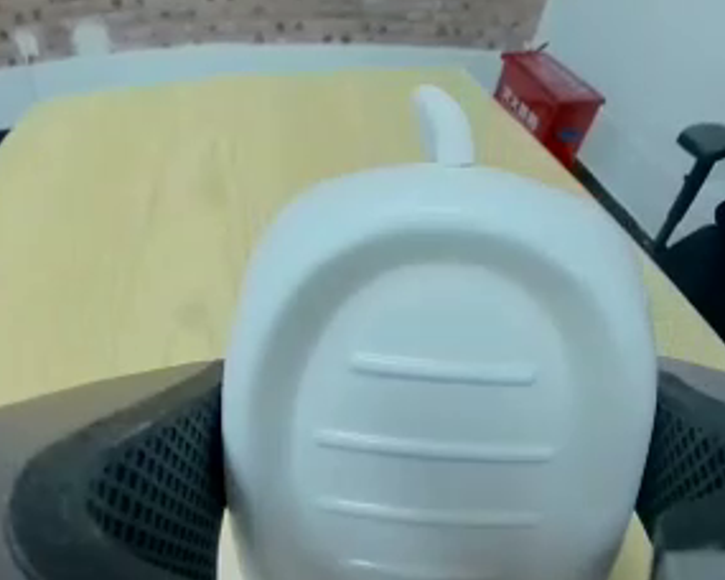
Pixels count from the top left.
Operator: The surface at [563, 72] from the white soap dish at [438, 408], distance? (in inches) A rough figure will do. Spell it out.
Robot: fifty-one inches
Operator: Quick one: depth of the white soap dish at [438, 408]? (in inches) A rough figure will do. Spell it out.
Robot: three inches
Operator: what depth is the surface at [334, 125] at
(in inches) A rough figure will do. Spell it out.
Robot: fifteen inches
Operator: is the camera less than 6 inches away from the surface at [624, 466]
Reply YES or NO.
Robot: YES
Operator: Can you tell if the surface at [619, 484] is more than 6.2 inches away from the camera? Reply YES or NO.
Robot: NO
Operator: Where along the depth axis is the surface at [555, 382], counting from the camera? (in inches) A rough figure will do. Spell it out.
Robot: three inches
